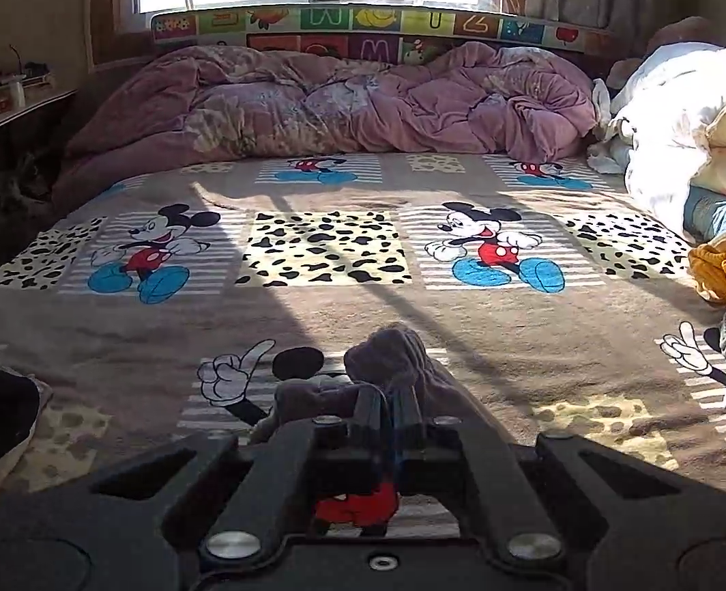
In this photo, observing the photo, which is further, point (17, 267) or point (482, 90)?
point (482, 90)

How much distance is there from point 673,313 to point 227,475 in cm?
76.2

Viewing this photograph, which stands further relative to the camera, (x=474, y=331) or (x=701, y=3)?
(x=701, y=3)

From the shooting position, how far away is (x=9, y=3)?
51.40 inches

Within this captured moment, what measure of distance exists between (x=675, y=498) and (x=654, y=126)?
1.227 metres

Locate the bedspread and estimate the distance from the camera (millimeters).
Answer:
(327, 309), 682 millimeters

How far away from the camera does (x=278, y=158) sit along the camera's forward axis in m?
1.322

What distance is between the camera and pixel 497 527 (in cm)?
6.4

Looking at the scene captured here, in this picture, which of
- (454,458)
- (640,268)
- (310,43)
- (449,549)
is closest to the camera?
(449,549)

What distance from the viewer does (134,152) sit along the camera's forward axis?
127.0 cm

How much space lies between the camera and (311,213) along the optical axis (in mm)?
974

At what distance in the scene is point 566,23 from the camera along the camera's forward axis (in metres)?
1.496

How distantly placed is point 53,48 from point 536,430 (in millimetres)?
1889

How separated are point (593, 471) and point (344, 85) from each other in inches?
58.68

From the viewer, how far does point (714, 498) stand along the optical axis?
0.061 meters

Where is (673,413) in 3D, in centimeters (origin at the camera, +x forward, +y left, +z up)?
(49.3, -35.0, -13.7)

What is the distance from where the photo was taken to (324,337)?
2.054ft

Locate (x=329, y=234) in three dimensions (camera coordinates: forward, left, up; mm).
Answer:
(897, 59, 107)
